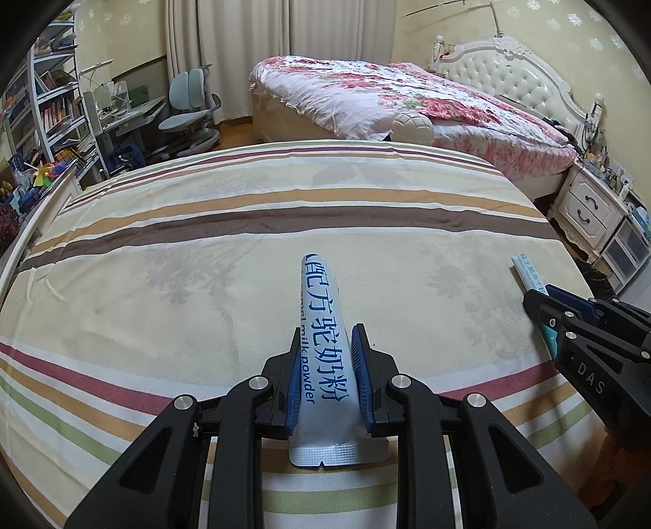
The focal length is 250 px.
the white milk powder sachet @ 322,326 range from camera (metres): 0.094
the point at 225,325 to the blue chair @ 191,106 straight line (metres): 2.379
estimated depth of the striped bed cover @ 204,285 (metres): 0.147
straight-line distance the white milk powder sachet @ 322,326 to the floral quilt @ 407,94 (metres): 0.753
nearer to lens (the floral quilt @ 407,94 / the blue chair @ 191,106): floral quilt
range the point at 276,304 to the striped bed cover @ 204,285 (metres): 0.053
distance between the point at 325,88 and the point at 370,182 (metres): 0.636
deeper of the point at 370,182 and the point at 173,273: point at 370,182
